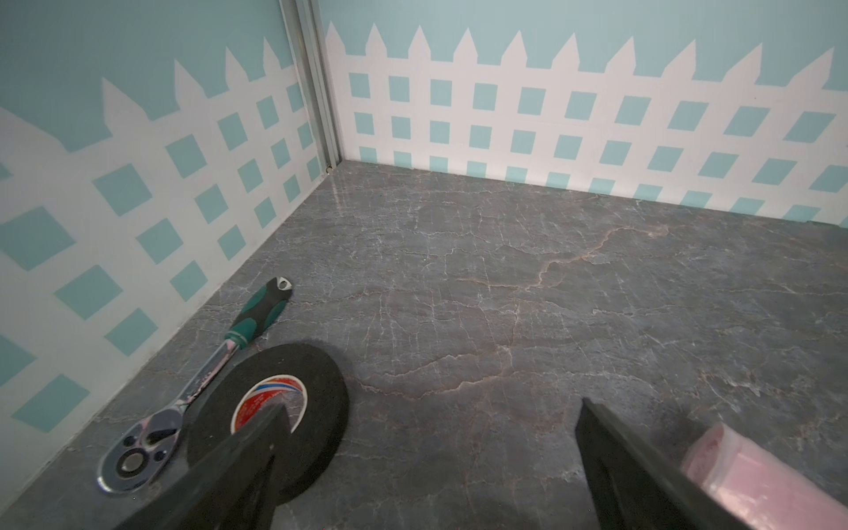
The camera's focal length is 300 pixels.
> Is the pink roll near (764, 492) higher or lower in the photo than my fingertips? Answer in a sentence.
The pink roll near (764, 492) is lower in the photo.
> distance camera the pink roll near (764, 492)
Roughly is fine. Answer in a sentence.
The distance between the camera and the pink roll near (764, 492) comes out to 14 cm.
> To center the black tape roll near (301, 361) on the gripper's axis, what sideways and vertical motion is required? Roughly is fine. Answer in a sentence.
The sideways and vertical offset from the gripper's axis to the black tape roll near (301, 361) is 9 cm left and 6 cm down.
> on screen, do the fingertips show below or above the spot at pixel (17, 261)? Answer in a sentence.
The fingertips appear below the spot at pixel (17, 261) in the frame.
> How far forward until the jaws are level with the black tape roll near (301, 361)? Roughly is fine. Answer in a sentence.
Along the gripper's pointing direction, the black tape roll near (301, 361) lies ahead of the fingertips by 9 cm.
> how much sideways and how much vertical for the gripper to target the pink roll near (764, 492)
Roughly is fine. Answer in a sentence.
The planar move that aligns the end effector with the pink roll near (764, 492) is 16 cm right and 7 cm down.
